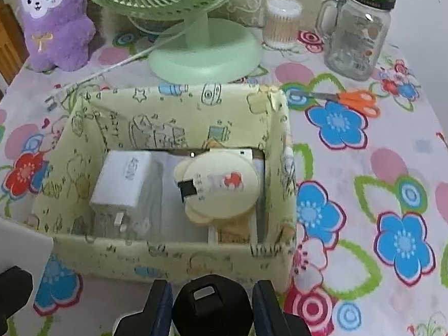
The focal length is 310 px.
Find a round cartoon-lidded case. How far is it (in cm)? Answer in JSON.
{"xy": [218, 182], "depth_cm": 28.5}
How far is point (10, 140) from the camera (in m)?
0.386
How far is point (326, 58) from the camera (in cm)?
41.6
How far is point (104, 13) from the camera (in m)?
0.459
